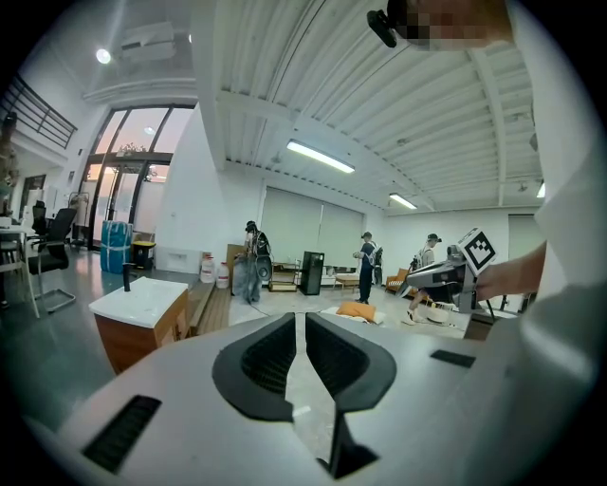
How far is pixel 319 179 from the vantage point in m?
3.600

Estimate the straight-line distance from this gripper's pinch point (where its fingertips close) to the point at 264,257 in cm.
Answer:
245.6

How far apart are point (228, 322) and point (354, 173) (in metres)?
3.637

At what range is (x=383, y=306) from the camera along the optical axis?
3.050m

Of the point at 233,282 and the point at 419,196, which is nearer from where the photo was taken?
the point at 233,282

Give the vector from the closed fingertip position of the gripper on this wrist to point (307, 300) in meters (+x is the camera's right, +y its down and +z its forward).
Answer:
(0.101, 1.135, 2.917)

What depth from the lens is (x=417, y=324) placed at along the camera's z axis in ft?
6.842

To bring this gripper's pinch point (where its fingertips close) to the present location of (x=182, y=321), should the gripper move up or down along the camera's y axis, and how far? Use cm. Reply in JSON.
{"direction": "down", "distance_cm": 48.8}

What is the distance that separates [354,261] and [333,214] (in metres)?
1.829

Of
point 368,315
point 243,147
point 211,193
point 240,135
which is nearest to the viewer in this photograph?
point 368,315

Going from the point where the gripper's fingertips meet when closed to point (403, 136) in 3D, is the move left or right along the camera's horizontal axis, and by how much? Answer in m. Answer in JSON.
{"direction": "right", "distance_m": 1.455}

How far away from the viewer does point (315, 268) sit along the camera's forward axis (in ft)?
11.078

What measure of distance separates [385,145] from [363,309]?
2610 mm

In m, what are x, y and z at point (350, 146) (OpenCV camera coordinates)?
(0.754, -1.582, 1.941)

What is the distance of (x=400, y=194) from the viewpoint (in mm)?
3431

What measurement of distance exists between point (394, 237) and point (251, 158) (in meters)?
5.286

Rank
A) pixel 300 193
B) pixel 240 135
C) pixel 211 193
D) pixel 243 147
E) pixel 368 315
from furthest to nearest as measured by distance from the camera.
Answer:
pixel 300 193
pixel 211 193
pixel 243 147
pixel 240 135
pixel 368 315

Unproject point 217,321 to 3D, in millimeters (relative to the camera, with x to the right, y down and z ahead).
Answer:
(-1074, 948, 1535)

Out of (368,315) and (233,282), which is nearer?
(368,315)

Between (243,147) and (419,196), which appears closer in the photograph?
(243,147)

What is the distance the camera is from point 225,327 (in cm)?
146.9

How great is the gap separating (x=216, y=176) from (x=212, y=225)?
1.160 meters

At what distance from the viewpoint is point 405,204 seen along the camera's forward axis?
10.549ft

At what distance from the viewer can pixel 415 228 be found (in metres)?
4.216

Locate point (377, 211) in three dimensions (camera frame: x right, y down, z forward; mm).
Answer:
(2863, -1359, 5086)

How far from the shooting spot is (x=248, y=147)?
238.0 centimetres

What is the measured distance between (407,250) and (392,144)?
3.868m
